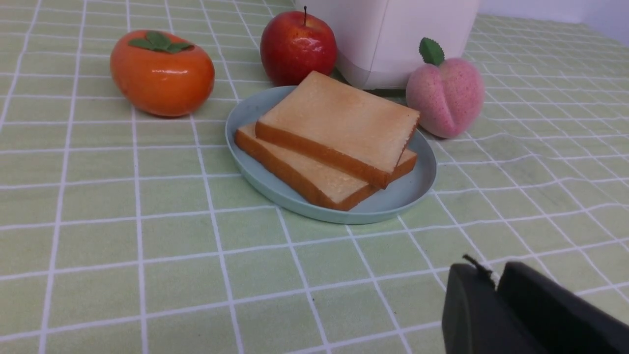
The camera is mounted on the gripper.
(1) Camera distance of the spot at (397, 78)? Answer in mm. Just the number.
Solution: 472
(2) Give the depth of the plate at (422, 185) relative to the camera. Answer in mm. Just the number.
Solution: 374
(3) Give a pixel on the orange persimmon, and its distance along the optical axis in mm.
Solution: (162, 71), 349 millimetres
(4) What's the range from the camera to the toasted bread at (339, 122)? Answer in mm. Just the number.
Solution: 370
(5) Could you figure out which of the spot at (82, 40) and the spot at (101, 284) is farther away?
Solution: spot at (82, 40)
